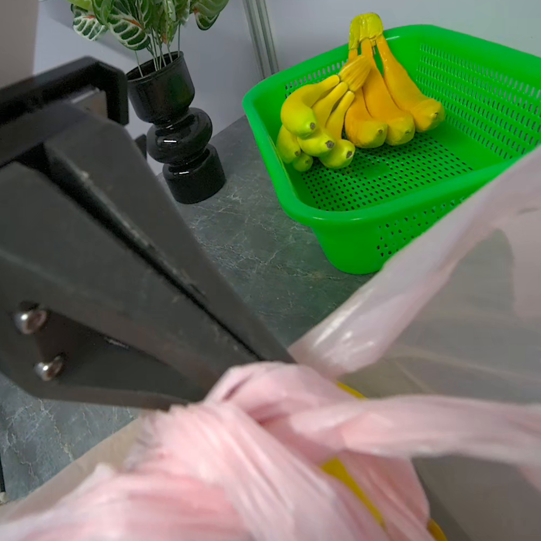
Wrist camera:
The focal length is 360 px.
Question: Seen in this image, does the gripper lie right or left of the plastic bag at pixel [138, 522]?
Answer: right

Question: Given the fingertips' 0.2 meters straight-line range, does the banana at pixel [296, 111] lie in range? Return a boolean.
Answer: false

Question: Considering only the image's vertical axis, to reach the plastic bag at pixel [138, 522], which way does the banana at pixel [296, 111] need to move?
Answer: down

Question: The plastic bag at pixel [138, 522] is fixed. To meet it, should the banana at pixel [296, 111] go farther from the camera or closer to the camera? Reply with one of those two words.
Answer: closer

